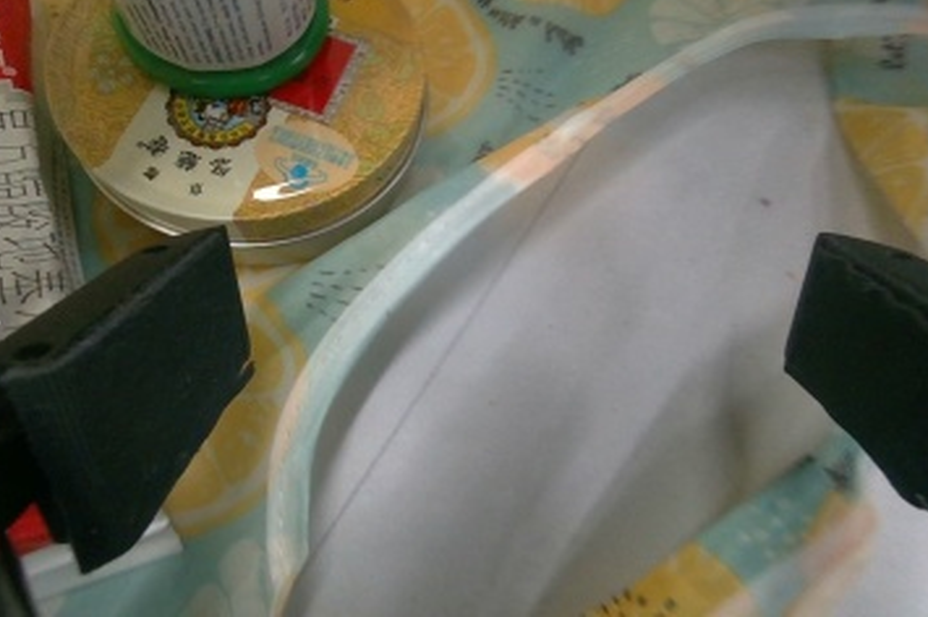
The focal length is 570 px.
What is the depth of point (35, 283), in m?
0.10
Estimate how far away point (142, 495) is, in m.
0.07
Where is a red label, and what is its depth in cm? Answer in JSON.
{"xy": [309, 90], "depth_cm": 11.1}
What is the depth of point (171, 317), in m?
0.07
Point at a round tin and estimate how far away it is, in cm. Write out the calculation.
Location: (275, 166)
Edge pixels: (59, 127), (419, 124)
Span in the image = sqrt((419 - 59)**2 + (127 - 124)**2) = 360 px
Actual span ~ 6.5 cm
Distance = focal length * actual span / span in the image = 570 * 6.5 / 360 = 10.3 cm
